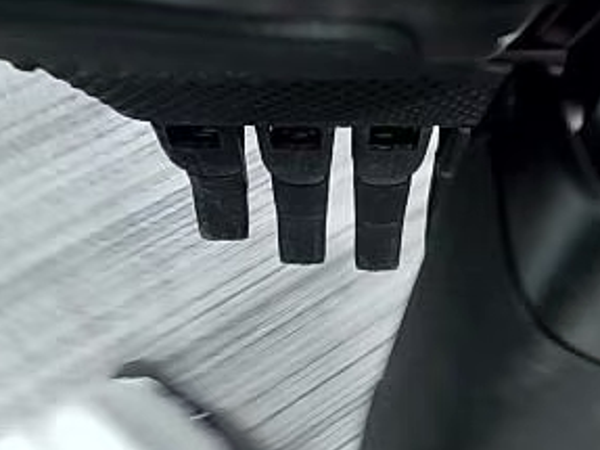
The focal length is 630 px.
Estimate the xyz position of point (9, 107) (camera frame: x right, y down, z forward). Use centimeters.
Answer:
(-23.8, -9.6, 54.7)

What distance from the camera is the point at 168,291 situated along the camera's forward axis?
56.8 cm

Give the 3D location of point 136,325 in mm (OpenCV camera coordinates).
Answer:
(-140, 87, 562)

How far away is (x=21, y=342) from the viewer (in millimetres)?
542

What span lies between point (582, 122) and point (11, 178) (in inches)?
21.93

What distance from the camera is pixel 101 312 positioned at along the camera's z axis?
55.6 cm

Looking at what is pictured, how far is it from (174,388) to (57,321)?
11.2 centimetres

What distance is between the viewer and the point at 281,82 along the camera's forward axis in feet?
0.290

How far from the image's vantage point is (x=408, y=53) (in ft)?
0.196

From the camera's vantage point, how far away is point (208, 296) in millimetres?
576

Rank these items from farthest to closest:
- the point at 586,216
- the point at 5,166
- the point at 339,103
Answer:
the point at 5,166
the point at 339,103
the point at 586,216

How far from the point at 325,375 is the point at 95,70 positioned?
557 millimetres

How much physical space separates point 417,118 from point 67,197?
1.677 ft

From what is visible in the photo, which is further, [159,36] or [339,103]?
[339,103]

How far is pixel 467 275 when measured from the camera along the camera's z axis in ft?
0.194

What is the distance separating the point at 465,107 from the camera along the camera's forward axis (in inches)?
3.22

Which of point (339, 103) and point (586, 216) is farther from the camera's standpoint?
point (339, 103)

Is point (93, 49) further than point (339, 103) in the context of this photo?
No

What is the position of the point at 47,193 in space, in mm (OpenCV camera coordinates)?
(-210, -26, 551)

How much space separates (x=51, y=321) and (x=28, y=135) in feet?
0.511

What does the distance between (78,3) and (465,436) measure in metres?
0.054

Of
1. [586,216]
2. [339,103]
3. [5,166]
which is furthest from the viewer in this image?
[5,166]

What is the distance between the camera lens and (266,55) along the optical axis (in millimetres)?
61
